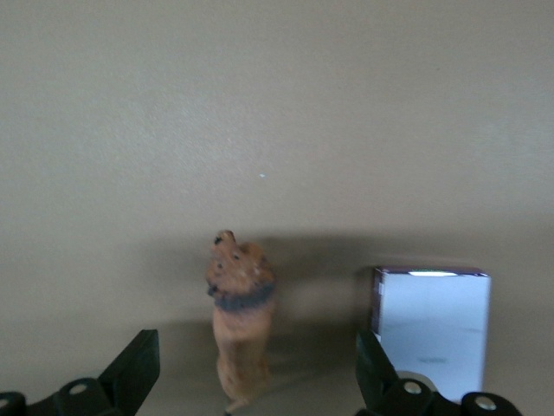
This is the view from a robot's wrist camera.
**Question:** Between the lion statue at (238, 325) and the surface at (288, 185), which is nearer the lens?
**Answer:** the lion statue at (238, 325)

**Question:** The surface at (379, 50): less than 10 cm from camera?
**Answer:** no

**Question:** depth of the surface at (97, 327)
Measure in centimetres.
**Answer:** 21.2 cm

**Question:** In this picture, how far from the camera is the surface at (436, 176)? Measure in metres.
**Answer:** 0.223 m

